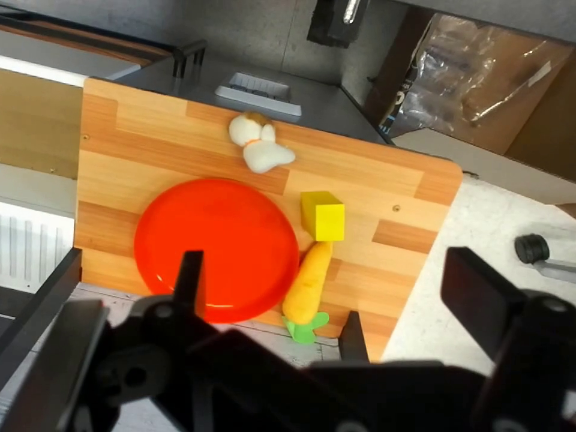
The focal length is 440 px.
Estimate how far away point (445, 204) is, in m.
0.465
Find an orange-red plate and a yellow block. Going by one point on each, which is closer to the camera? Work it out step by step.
Orange-red plate: pixel (221, 234), depth ≈ 49.5 cm
Yellow block: pixel (329, 220), depth ≈ 43.7 cm
Comparison: 43.7 < 49.5
Closer: yellow block
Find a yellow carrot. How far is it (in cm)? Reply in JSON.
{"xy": [311, 282], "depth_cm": 49.0}
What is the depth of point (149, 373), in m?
0.116
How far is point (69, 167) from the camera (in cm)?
57.0
